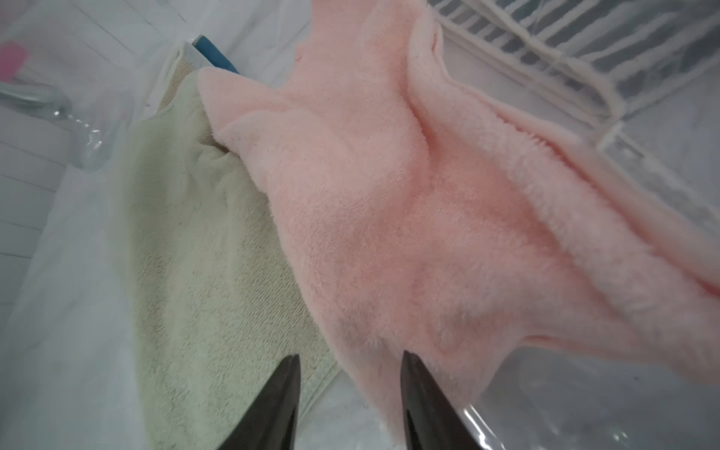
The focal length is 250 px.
fingertips to the pink towel at column 370, row 195 along approach axis:
3 in.
